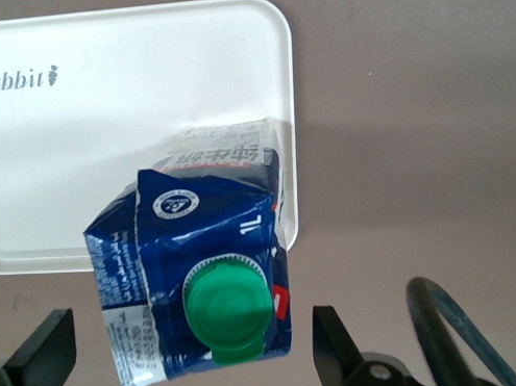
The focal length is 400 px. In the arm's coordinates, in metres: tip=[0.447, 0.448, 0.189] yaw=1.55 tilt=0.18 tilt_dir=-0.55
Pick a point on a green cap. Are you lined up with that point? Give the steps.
Green cap: at (227, 309)
Going straight down, the gripper lands at: (193, 313)
Gap right in the image ≈ 0.016 m
Gap up in the image ≈ 0.018 m
Image right, in the arm's axes = (cos(yaw), sin(yaw)) = (cos(1.55), sin(1.55)) = (0.021, 1.000)
Image up, in the arm's axes = (-sin(yaw), cos(yaw)) = (-1.000, 0.021)
Move = gap right * image right + gap up * image up = 0.016 * (0.021, 1.000) + 0.018 * (-1.000, 0.021) = (-0.018, 0.016) m
Goal = tip + move = (0.447, 0.448) + (-0.018, 0.016) = (0.429, 0.464) m
Length of the move = sqrt((-0.018)^2 + 0.016^2) = 0.024 m
Lined up (within 0.02 m)? 0.024 >= 0.02, so no
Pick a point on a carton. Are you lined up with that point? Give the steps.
Carton: at (187, 228)
Going straight down, the gripper lands at: (193, 313)
Gap right in the image ≈ 0.001 m
Gap up in the image ≈ 0.044 m
Image right, in the arm's axes = (cos(yaw), sin(yaw)) = (cos(1.55), sin(1.55)) = (0.021, 1.000)
Image up, in the arm's axes = (-sin(yaw), cos(yaw)) = (-1.000, 0.021)
Move = gap right * image right + gap up * image up = 0.001 * (0.021, 1.000) + 0.044 * (-1.000, 0.021) = (-0.044, 0.002) m
Goal = tip + move = (0.447, 0.448) + (-0.044, 0.002) = (0.403, 0.450) m
Length of the move = sqrt((-0.044)^2 + 0.002^2) = 0.044 m
Lined up (within 0.02 m)? 0.044 >= 0.02, so no
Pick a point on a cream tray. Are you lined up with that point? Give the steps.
Cream tray: at (93, 123)
Going straight down, the gripper lands at: (193, 313)
Gap right in the image ≈ -0.109 m
Gap up in the image ≈ 0.049 m
Image right, in the arm's axes = (cos(yaw), sin(yaw)) = (cos(1.55), sin(1.55)) = (0.021, 1.000)
Image up, in the arm's axes = (-sin(yaw), cos(yaw)) = (-1.000, 0.021)
Move = gap right * image right + gap up * image up = -0.109 * (0.021, 1.000) + 0.049 * (-1.000, 0.021) = (-0.051, -0.108) m
Goal = tip + move = (0.447, 0.448) + (-0.051, -0.108) = (0.396, 0.340) m
Length of the move = sqrt((-0.051)^2 + (-0.108)^2) = 0.119 m
Lined up (within 0.02 m)? 0.119 >= 0.02, so no
